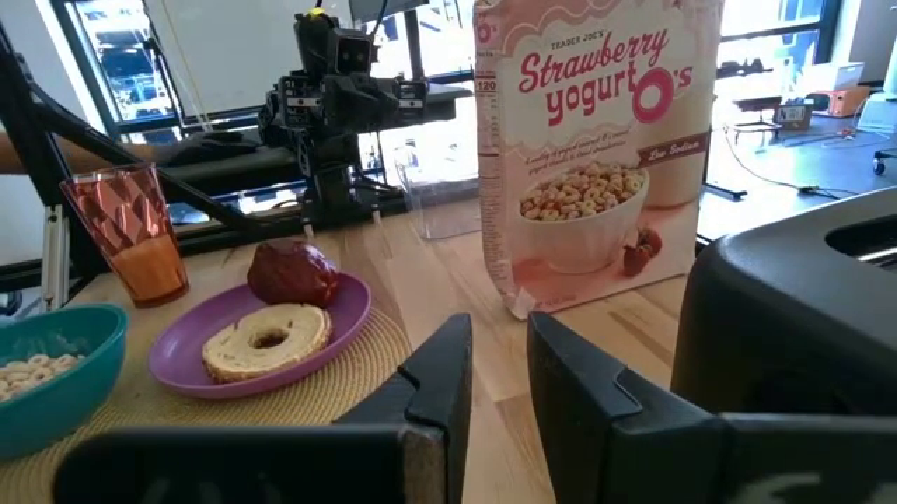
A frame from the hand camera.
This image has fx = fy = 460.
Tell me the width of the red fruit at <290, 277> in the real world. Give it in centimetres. 8.2 cm
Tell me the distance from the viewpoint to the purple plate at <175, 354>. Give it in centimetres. 40.1 cm
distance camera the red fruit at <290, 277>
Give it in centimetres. 43.8 cm
